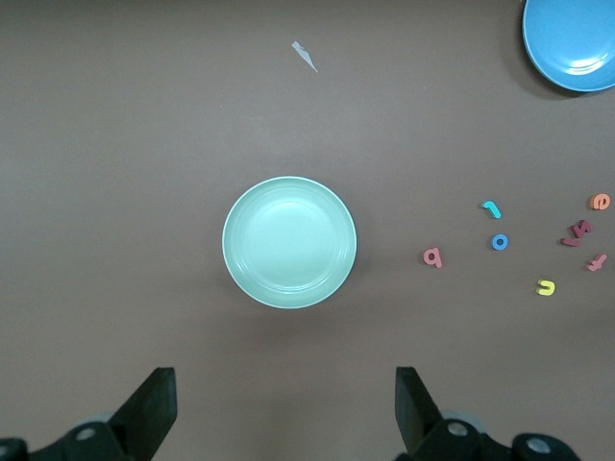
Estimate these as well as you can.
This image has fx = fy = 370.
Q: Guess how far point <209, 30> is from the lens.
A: 0.535 meters, roughly.
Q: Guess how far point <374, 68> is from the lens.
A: 0.547 meters, roughly.
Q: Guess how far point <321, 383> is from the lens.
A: 0.604 meters, roughly.
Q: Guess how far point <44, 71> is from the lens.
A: 0.536 meters, roughly.
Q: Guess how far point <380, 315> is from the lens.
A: 0.592 meters, roughly.
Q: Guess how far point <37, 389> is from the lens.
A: 0.595 meters, roughly.
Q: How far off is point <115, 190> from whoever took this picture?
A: Looks like 0.559 meters.
